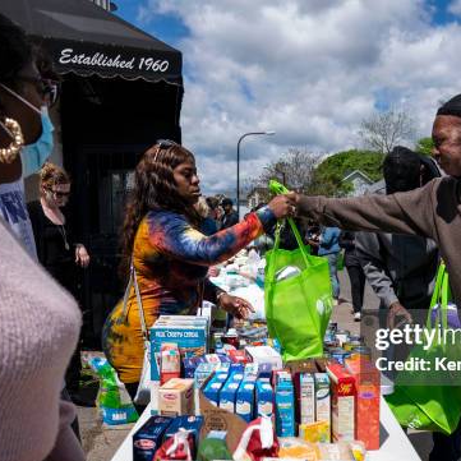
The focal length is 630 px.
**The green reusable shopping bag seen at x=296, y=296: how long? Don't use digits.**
Two feet.

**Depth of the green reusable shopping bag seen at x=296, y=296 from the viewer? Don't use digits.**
Seven feet.

